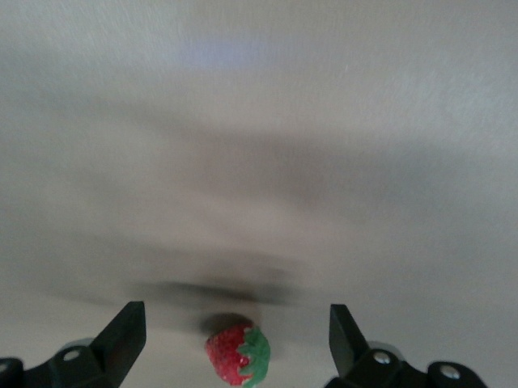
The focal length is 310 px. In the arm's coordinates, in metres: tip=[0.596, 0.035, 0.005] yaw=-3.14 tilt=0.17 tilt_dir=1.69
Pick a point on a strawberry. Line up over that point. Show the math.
Strawberry: at (238, 351)
Going straight down, the gripper lands at: (240, 300)
Error right in the image ≈ -0.001 m
Error up in the image ≈ -0.014 m
Image right, in the arm's axes = (cos(yaw), sin(yaw)) = (cos(-3.14), sin(-3.14)) = (-1.000, -0.002)
Image up, in the arm's axes = (-sin(yaw), cos(yaw)) = (0.002, -1.000)
Move = error right × image right + error up × image up = -0.001 × (-1.000, -0.002) + (-0.014) × (0.002, -1.000) = (0.001, 0.014) m
New position = tip + move = (0.596, 0.035) + (0.001, 0.014) = (0.597, 0.049) m
Distance to move = √(0.001² + 0.014²) = 0.014 m
Lined up to begin with (within 0.02 m)? 0.014 < 0.02, so yes
